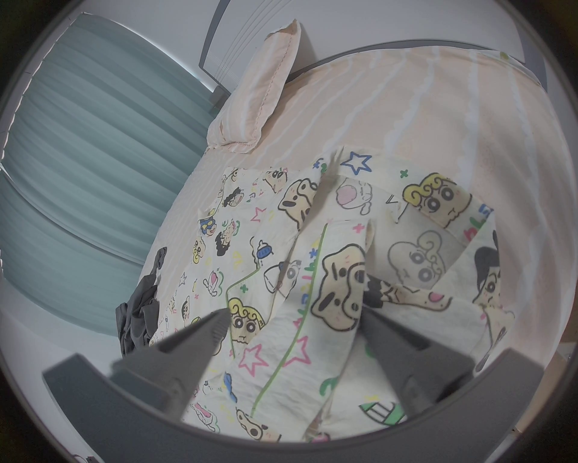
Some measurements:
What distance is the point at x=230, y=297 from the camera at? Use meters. 0.144 meters.
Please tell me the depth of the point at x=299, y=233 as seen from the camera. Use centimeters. Approximately 14.2 centimeters.
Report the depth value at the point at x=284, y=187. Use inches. Maybe 6.3 inches.
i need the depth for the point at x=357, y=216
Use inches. The camera is 4.8 inches from the point at x=357, y=216.
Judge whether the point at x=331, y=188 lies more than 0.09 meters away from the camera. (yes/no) Yes.
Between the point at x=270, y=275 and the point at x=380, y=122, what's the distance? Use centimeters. It's about 21.3 centimeters.
